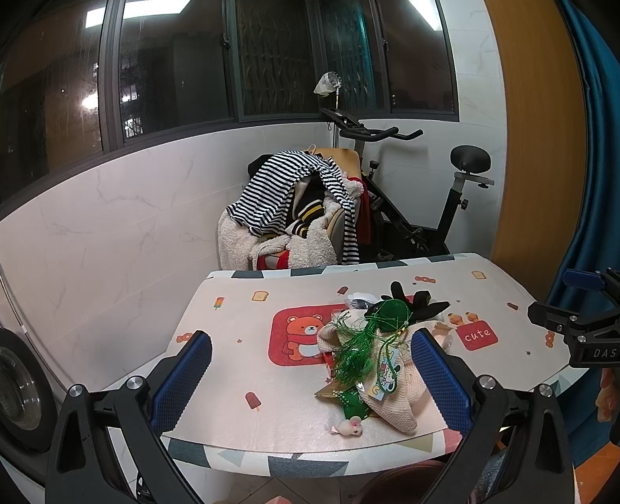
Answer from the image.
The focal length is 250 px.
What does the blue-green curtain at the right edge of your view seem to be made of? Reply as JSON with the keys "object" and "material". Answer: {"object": "curtain", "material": "fabric"}
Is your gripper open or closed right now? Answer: Open.
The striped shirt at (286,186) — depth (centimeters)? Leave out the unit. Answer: 97.3
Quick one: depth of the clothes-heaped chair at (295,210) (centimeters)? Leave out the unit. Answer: 98.8
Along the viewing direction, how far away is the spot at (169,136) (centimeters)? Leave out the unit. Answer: 93.6
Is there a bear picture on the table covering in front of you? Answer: Yes, there is.
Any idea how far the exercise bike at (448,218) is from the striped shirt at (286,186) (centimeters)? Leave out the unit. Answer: 78.3
